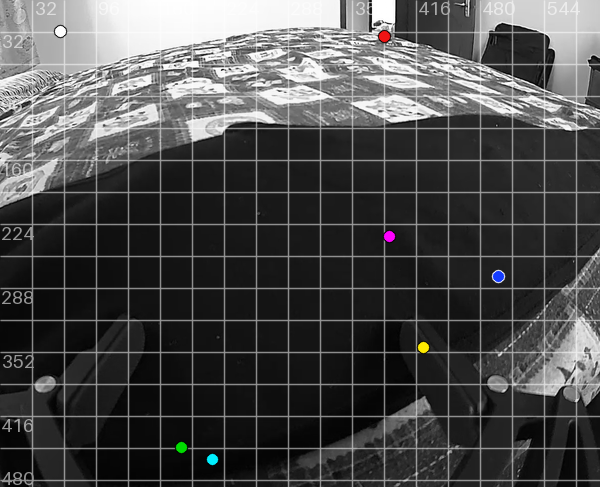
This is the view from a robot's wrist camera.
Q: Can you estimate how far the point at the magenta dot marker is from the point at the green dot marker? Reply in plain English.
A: I get 0.118 m.
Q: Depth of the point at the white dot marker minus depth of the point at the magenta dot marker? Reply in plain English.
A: Close to 1.140 m.
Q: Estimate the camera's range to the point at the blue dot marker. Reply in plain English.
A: It's about 0.127 m away.
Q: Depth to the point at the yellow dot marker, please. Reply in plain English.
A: That's 0.089 m.
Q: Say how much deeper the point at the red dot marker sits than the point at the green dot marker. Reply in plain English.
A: Around 0.889 m, I think.
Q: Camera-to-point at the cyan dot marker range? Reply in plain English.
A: The camera is 0.081 m from the point at the cyan dot marker.
